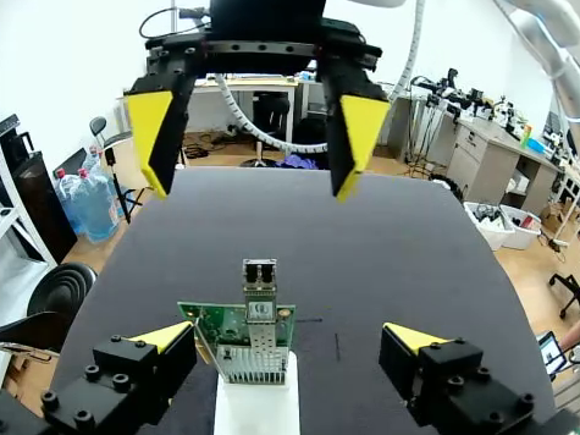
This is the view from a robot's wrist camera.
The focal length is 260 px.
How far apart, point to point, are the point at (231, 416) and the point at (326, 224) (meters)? Estimated: 0.321 meters.
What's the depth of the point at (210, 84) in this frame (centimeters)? 198.2 centimeters from the camera.
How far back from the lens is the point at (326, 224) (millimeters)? The depth is 426 millimeters.
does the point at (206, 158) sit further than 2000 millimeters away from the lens yes
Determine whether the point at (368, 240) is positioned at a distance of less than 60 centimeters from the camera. yes
